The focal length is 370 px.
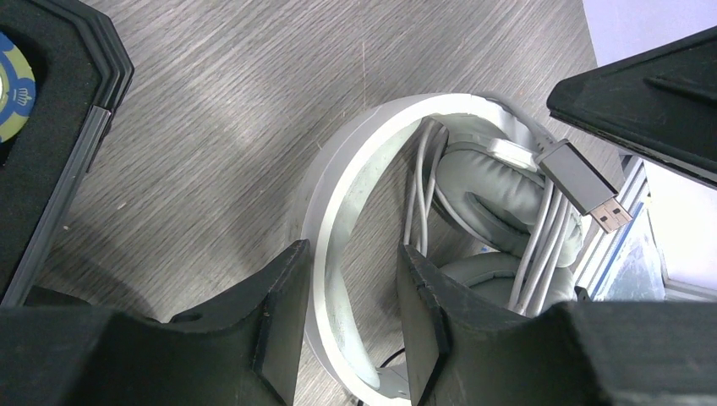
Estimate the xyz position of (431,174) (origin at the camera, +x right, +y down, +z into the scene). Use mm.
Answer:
(50, -21, 249)

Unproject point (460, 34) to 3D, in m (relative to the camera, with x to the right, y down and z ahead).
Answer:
(0.075, -0.126, 0.269)

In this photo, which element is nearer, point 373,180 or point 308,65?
point 373,180

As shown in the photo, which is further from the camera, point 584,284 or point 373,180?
point 584,284

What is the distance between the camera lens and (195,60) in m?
0.17

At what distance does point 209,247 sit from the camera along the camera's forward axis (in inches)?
7.31

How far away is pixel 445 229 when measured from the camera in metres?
0.29

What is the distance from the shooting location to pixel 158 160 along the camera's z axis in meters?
0.17

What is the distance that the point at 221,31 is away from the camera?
6.91 inches

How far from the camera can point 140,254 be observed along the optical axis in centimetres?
16.8

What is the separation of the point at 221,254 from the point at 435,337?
145 millimetres

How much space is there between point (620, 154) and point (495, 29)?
1.013 feet

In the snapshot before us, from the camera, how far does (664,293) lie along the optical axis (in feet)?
2.00

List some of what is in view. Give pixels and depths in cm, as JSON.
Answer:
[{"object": "grain", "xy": [211, 85], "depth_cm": 17.6}]

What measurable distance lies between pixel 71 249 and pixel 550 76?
0.39 m

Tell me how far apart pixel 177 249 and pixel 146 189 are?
32 millimetres

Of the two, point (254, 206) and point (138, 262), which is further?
point (254, 206)

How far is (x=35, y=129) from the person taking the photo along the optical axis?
105mm
